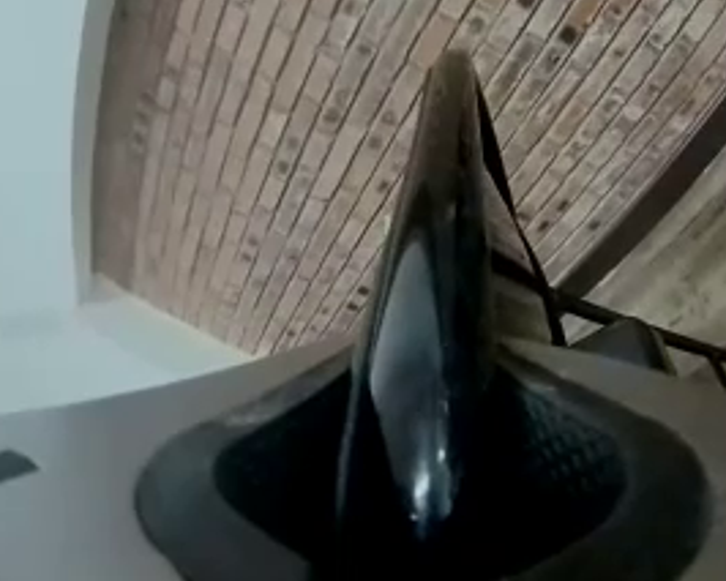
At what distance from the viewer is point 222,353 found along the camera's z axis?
155.0 cm

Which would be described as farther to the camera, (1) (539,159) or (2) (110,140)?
(2) (110,140)

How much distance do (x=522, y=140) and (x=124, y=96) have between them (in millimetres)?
985

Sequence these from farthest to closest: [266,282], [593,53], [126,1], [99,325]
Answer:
[99,325] → [266,282] → [126,1] → [593,53]

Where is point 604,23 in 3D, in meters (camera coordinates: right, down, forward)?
(0.451, -0.470, 0.570)

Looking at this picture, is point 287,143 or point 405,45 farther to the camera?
point 287,143

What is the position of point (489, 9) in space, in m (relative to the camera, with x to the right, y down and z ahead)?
(0.227, -0.500, 0.604)

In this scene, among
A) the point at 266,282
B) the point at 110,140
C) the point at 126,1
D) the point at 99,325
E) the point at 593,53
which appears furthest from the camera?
the point at 99,325

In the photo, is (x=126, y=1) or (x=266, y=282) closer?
(x=126, y=1)

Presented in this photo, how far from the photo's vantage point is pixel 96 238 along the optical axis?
52.90 inches

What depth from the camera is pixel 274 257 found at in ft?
3.91

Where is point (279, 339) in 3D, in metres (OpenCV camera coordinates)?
(-0.279, 0.169, 1.471)

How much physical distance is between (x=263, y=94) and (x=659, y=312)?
997 millimetres

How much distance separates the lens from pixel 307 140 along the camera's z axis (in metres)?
0.90

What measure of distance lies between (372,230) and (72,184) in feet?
2.64

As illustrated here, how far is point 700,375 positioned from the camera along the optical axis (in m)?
0.65

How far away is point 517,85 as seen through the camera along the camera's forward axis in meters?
0.70

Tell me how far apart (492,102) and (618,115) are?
0.901ft

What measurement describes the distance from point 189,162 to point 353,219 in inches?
17.79

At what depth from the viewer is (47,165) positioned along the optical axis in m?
0.96

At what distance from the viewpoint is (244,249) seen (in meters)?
1.20

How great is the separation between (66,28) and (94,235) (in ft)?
2.60

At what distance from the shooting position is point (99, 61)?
79.3cm
